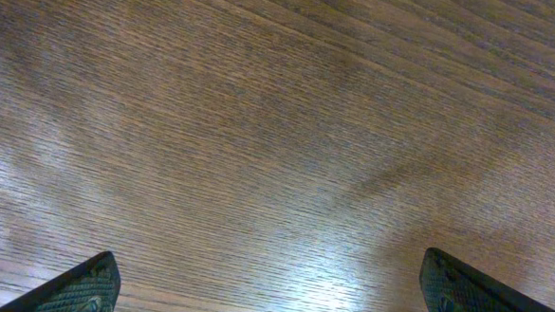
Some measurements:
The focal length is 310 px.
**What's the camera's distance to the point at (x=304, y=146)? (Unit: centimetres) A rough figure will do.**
14 cm

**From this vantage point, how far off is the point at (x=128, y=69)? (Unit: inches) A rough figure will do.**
5 in

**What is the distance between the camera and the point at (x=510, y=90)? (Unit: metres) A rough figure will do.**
0.13 m

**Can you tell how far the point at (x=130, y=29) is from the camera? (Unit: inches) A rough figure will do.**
5 in

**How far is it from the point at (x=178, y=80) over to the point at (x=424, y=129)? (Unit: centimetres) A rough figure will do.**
11 cm

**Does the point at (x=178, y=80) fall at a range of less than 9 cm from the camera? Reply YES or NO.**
NO

